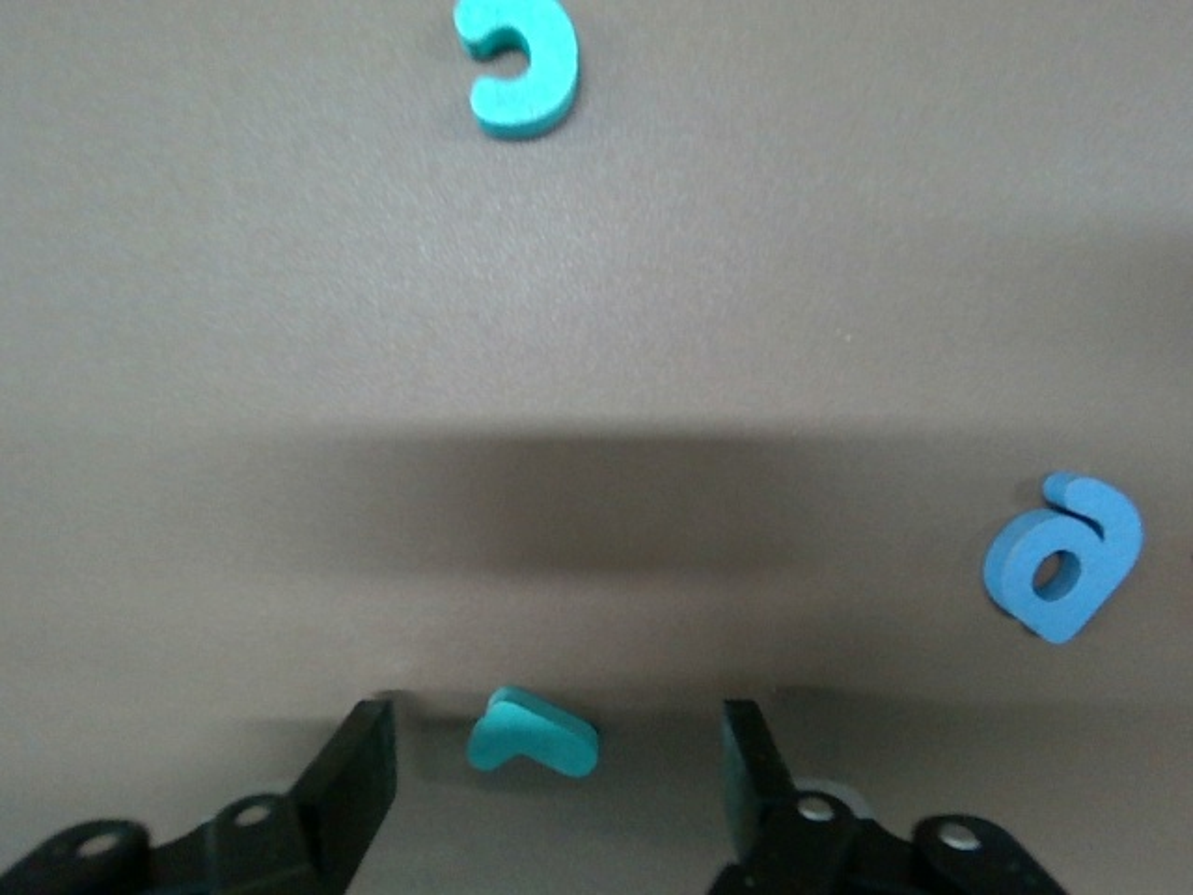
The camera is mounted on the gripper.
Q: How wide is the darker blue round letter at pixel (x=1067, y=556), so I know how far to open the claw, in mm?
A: Probably around 34 mm.
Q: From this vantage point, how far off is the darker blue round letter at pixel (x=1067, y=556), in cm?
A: About 15.1 cm.
